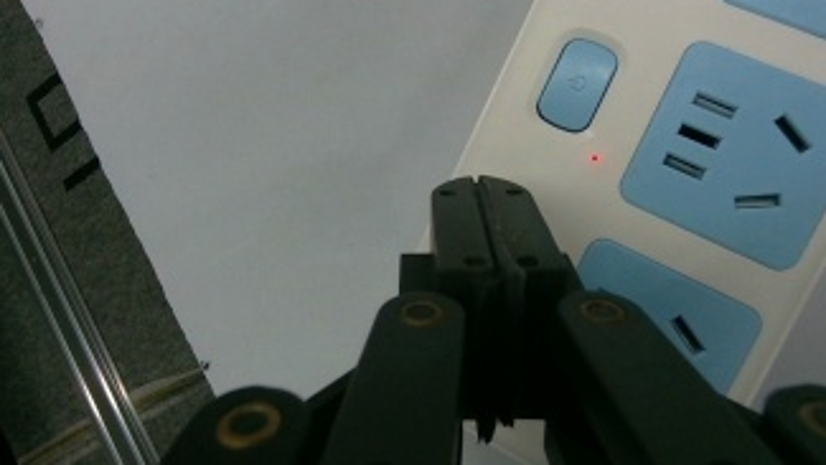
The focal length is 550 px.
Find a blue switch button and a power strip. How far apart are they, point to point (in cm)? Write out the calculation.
Blue switch button: at (578, 82), depth ~ 11.1 cm
Power strip: at (705, 135), depth ~ 10.5 cm
Offset in the image plane ~ 2.5 cm
Depth offset = 11.1 - 10.5 = 0.6 cm
Total distance = sqrt(offset in the image plane**2 + depth offset**2) = sqrt(2.5**2 + 0.6**2) = 2.6 cm
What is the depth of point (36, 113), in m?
1.070
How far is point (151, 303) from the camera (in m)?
0.982
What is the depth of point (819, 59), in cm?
10.0
